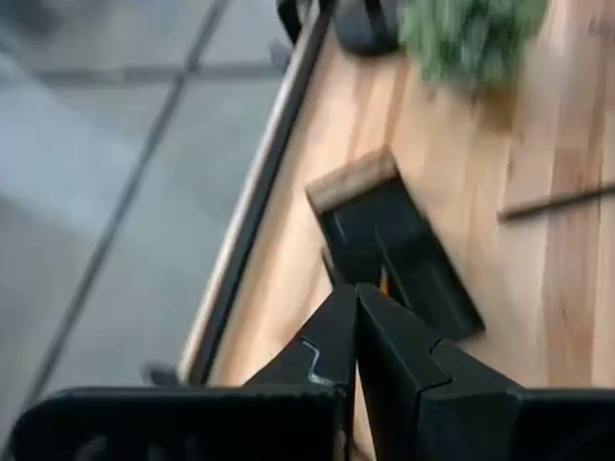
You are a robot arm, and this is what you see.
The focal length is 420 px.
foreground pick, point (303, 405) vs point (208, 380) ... Point (303, 405).
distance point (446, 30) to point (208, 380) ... 17 in.
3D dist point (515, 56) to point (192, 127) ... 68 in.
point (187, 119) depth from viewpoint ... 78 in.
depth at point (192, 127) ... 77 in.
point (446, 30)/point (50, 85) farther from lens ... Point (50, 85).
